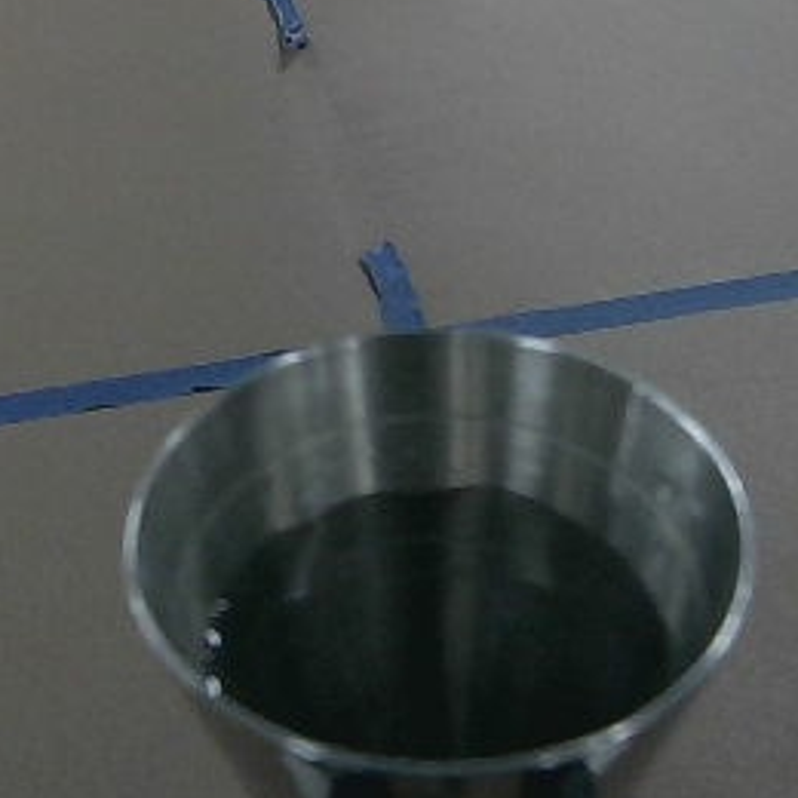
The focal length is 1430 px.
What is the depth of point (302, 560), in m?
0.168
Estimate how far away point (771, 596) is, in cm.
25.6
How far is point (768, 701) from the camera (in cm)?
23.7
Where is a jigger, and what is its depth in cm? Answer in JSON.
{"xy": [437, 581], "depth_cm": 17.0}
